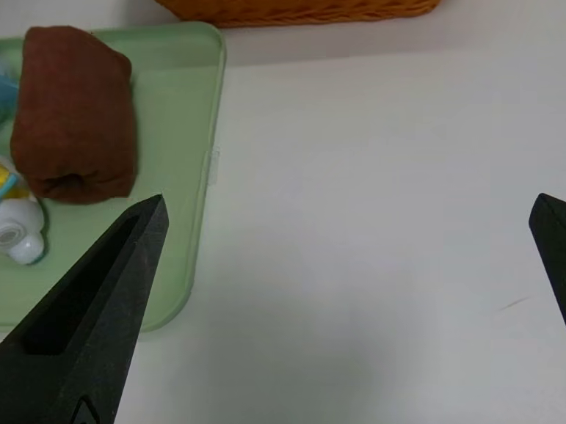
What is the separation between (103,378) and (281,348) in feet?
0.690

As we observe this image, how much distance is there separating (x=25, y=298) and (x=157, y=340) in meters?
0.102

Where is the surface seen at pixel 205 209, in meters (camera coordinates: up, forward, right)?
(0.002, 0.341, -0.054)

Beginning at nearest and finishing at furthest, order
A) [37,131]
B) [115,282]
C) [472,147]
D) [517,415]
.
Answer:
[115,282] < [517,415] < [37,131] < [472,147]

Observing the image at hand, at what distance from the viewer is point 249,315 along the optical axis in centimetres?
29.8

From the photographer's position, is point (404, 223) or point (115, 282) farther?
point (404, 223)

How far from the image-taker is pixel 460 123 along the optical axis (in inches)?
13.37

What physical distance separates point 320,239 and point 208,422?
13.1 cm

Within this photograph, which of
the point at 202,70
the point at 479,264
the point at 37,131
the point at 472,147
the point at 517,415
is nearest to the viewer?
the point at 517,415

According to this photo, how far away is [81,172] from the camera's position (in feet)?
1.068

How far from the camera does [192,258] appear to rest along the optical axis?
12.65 inches

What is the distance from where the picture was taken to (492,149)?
12.79 inches

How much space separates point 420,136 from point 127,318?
287 millimetres

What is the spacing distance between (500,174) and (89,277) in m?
0.291

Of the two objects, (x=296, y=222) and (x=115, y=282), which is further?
(x=296, y=222)

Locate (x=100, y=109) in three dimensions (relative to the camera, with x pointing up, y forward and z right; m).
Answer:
(0.069, 0.330, -0.123)

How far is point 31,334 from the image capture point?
79 mm

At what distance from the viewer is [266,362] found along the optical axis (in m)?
0.282

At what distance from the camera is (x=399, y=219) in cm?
31.2

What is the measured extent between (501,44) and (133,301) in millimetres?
369

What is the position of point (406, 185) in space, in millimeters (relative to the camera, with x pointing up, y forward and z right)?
(18, 322, 84)

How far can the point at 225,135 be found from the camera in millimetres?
371

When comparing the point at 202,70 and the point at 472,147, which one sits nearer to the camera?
the point at 472,147
